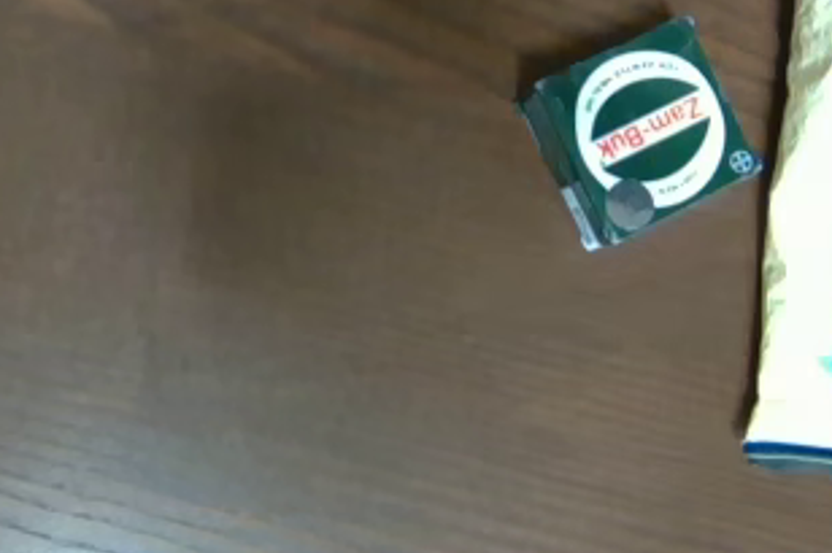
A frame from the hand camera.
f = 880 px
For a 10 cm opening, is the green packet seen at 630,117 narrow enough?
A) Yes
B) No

A

